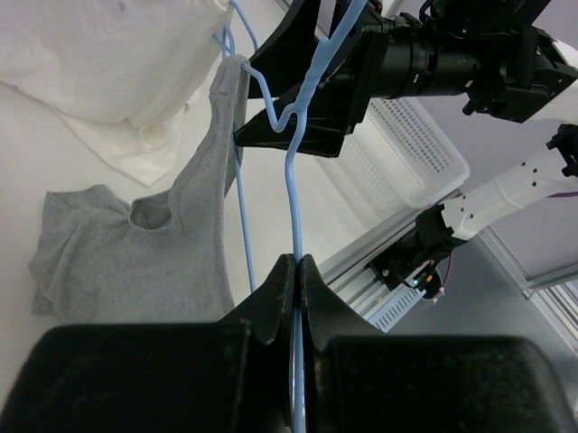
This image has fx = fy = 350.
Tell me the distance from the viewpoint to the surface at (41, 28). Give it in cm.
50.5 cm.
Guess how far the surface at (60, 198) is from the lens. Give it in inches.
20.0 in.
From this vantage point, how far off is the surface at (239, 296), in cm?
55.5 cm.
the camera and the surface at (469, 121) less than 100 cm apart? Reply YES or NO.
YES.
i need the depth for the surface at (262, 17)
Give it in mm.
928 mm.
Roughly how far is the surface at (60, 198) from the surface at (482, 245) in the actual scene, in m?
0.892 m.
